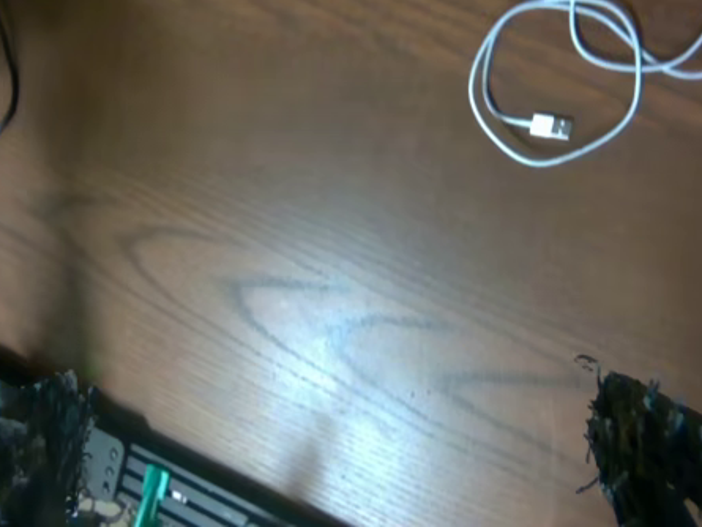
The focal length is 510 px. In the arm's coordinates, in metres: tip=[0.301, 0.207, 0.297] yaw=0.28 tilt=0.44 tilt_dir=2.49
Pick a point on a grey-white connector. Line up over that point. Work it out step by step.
Grey-white connector: pixel (548, 127)
Going straight down, the gripper lands at: (435, 255)
Error right in the picture ≈ 0.076 m
Error up in the picture ≈ 0.093 m
Picture right, in the arm's axes = (cos(yaw), sin(yaw)) = (cos(0.28), sin(0.28)) = (0.961, 0.276)
Picture up, in the arm's axes = (-sin(yaw), cos(yaw)) = (-0.276, 0.961)
Move = error right × picture right + error up × picture up = 0.076 × (0.961, 0.276) + 0.093 × (-0.276, 0.961) = (0.047, 0.110) m
Goal = tip + move = (0.301, 0.207) + (0.047, 0.110) = (0.348, 0.317) m
Length of the move = √(0.047² + 0.110²) = 0.120 m
Lined up already (within 0.02 m)? 0.120 ≥ 0.02, so no
